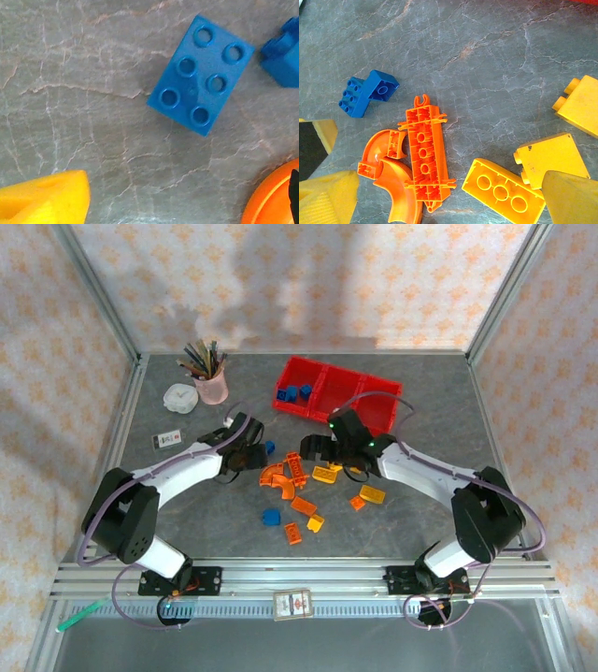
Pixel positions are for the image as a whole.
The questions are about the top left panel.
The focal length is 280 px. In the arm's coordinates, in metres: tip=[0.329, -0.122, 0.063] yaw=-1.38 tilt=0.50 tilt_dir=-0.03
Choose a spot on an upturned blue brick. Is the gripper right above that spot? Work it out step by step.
Upturned blue brick: pixel (201, 75)
Where the gripper would land: (175, 151)
Offset right in the picture: about 0.011 m
Offset up in the picture: about 0.039 m
Picture right, in the arm's axes = (cos(yaw), sin(yaw)) = (cos(-1.38), sin(-1.38)) = (0.190, -0.982)
Picture up, in the arm's axes = (-sin(yaw), cos(yaw)) = (0.982, 0.190)
Move = offset right * picture right + offset up * picture up = 0.011 * (0.190, -0.982) + 0.039 * (0.982, 0.190) = (0.040, -0.003) m
Goal = tip + move = (0.329, -0.122) + (0.040, -0.003) = (0.369, -0.125) m
Distance to move = sqrt(0.040^2 + (-0.003)^2) = 0.040 m
Lined up (within 0.02 m)? 0.040 >= 0.02, so no
